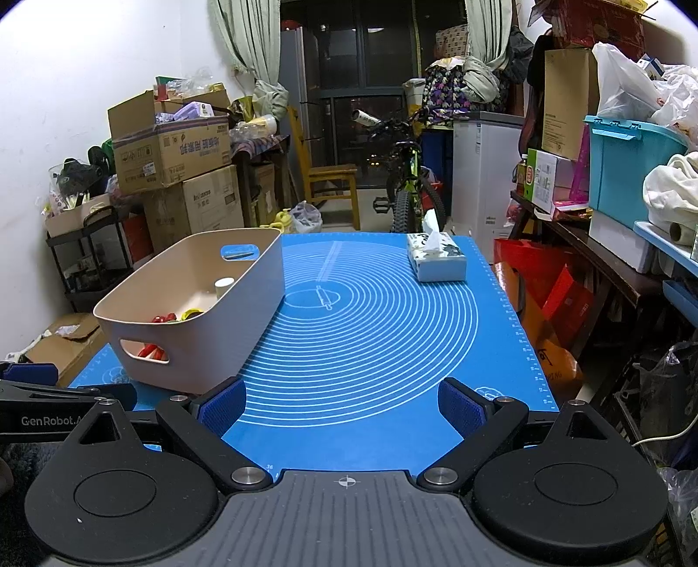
Prompt: Tell me how far into the scene the blue worktop mat at (371, 332) sits, measured from the camera.
Response: 46.9cm

Prompt: Quick one: depth of pixel (249, 234)?
Response: 55.3cm

Prompt: Tell me the distance from the viewpoint to pixel (587, 427).
Response: 7.1cm

Prompt: does pixel (497, 169) sit closer to the lens than pixel (610, 200) does
Yes or no?
Response: no

Prompt: In the actual world, pixel (314, 349) is how far from the blue worktop mat at (371, 332)?
Response: 8.7cm

Prompt: Camera-to-pixel (542, 346) range?
Response: 76.5cm

Prompt: What is the distance between the camera and pixel (158, 398)?
Response: 36.0cm

Prompt: What's the camera's distance to pixel (314, 349)?
Response: 44.4cm

